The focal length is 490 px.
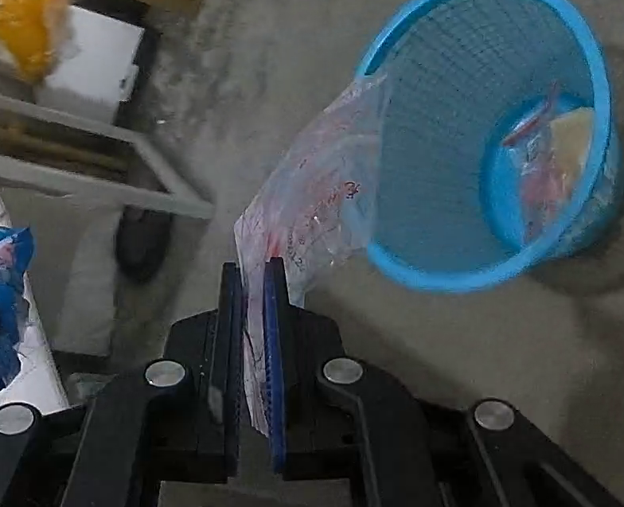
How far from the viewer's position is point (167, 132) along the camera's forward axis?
4.253 feet

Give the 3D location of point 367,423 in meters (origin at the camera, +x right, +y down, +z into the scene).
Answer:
(0.009, 0.025, 0.069)

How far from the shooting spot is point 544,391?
47.2 centimetres

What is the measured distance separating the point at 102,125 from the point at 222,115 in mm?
507

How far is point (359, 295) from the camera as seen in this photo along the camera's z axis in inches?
27.41

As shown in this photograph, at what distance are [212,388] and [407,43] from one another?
16.70 inches

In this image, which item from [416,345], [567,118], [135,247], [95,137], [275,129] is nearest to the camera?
[567,118]

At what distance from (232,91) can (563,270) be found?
2.683ft

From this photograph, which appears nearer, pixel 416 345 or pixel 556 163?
pixel 556 163

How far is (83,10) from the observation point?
132.4cm

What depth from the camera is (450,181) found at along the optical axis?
1.642ft

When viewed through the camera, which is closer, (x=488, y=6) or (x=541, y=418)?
(x=488, y=6)

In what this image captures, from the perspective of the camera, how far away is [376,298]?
0.67 m

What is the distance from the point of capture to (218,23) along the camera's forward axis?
3.749 ft

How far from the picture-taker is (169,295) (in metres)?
1.16

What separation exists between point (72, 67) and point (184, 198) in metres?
0.79

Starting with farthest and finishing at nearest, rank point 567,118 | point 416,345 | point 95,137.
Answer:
point 95,137, point 416,345, point 567,118

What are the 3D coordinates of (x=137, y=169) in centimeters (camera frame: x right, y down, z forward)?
(-52.7, -24.4, 139.8)

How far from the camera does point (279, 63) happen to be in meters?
0.91

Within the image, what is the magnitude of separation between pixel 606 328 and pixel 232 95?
0.90 m

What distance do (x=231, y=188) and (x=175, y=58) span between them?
60.1 centimetres

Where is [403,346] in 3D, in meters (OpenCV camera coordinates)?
(0.119, 0.123, 0.626)
